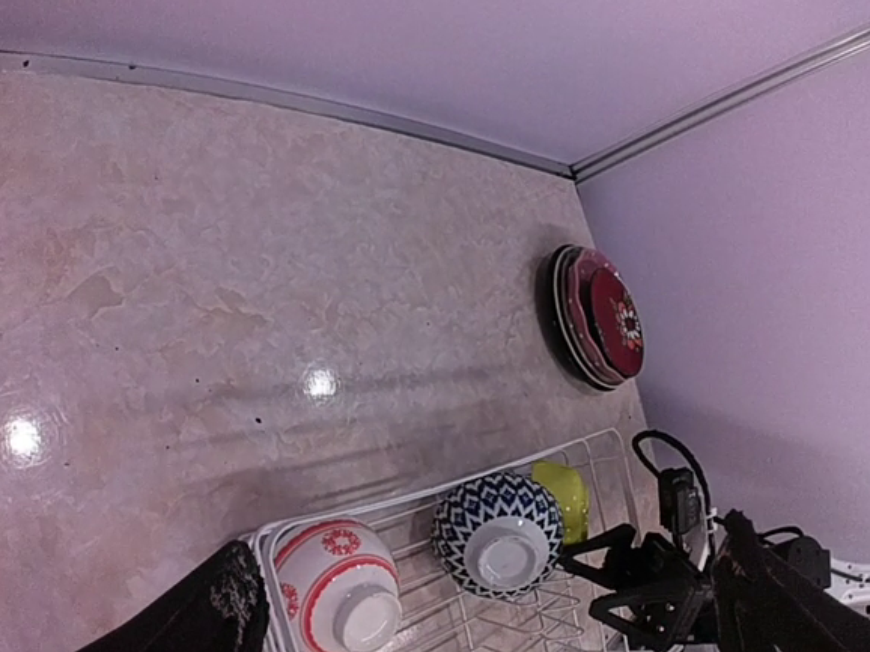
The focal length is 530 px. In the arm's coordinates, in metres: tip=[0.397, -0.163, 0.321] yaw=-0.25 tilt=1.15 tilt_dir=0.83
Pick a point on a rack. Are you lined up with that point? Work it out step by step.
Rack: at (452, 627)
Spot straight below the gripper: (146, 538)
Offset right in the image ≈ 0.287 m
Offset up in the image ≈ -0.062 m
Image right, in the arm's axes = (cos(yaw), sin(yaw)) = (cos(-0.25), sin(-0.25)) = (0.969, -0.247)
Image up, in the arm's axes = (-sin(yaw), cos(yaw)) = (0.247, 0.969)
Move = offset right × image right + offset up × image up = 0.287 × (0.969, -0.247) + (-0.062) × (0.247, 0.969) = (0.263, -0.131) m
New position = tip + move = (0.397, -0.163) + (0.263, -0.131) = (0.660, -0.294) m
Length of the move = √(0.263² + (-0.131)²) = 0.294 m
Lined up (within 0.02 m)? 0.294 ≥ 0.02, so no
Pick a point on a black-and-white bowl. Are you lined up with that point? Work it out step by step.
Black-and-white bowl: at (498, 526)
Spot straight below the gripper: (146, 538)
Offset right in the image ≈ 0.238 m
Offset up in the image ≈ 0.032 m
Image right, in the arm's axes = (cos(yaw), sin(yaw)) = (cos(-0.25), sin(-0.25)) = (0.969, -0.247)
Image up, in the arm's axes = (-sin(yaw), cos(yaw)) = (0.247, 0.969)
Move = offset right × image right + offset up × image up = 0.238 × (0.969, -0.247) + 0.032 × (0.247, 0.969) = (0.239, -0.028) m
New position = tip + move = (0.397, -0.163) + (0.239, -0.028) = (0.636, -0.191) m
Length of the move = √(0.239² + (-0.028)²) = 0.241 m
Lined up (within 0.02 m)? 0.241 ≥ 0.02, so no
